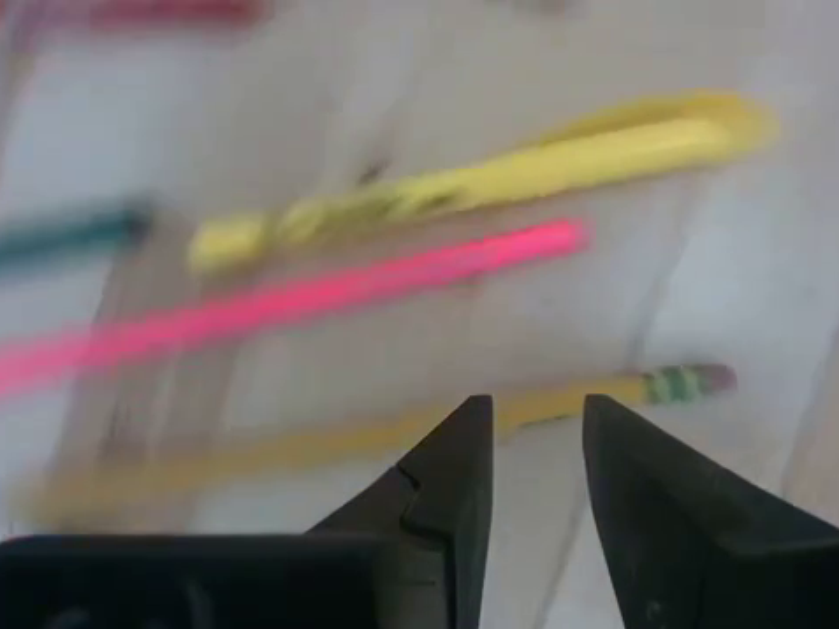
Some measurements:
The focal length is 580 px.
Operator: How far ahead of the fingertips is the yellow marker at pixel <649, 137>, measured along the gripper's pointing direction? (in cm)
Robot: 4.9cm
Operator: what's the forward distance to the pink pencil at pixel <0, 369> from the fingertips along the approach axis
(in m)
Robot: 0.036m
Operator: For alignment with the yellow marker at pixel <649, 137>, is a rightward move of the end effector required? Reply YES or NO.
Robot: YES
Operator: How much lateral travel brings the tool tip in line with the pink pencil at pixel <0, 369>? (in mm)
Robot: 135mm left
